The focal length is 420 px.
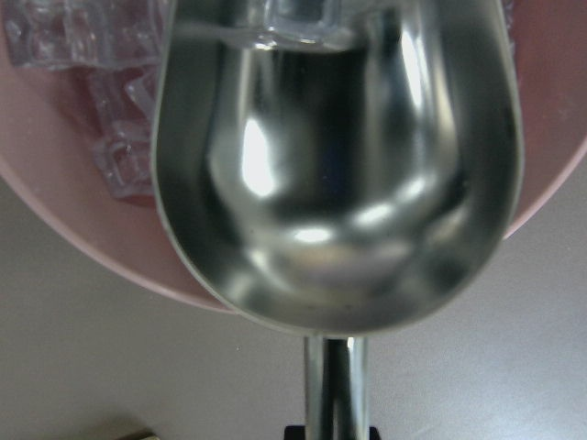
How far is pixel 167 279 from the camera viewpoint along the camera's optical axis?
0.465 ft

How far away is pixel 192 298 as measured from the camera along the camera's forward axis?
14.1cm

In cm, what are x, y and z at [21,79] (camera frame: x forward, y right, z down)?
(13.3, -8.6, -4.4)

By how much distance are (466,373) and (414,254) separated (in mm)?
228

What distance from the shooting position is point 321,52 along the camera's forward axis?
0.454 ft

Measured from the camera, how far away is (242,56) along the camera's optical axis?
135 mm

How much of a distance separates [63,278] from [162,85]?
16.8 centimetres

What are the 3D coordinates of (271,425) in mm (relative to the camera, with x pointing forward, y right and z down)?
(306, -17, 150)

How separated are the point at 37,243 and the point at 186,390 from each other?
134 mm

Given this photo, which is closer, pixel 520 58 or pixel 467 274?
pixel 467 274

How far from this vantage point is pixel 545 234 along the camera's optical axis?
0.874ft

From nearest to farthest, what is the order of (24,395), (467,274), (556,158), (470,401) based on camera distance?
(467,274) < (556,158) < (24,395) < (470,401)

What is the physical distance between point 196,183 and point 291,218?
0.031 m

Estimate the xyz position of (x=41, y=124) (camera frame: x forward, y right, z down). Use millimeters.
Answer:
(138, -82, -31)

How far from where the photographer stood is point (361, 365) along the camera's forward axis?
4.46 inches

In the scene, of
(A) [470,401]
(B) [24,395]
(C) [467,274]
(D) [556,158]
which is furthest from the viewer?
(A) [470,401]

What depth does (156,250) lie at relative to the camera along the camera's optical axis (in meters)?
0.148

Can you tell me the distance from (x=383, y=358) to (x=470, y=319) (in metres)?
0.064

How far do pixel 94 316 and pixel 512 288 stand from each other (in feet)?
0.874

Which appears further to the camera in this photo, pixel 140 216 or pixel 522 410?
pixel 522 410

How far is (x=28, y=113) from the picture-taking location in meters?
0.134

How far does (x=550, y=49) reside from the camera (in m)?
0.149

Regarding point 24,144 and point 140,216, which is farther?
point 140,216
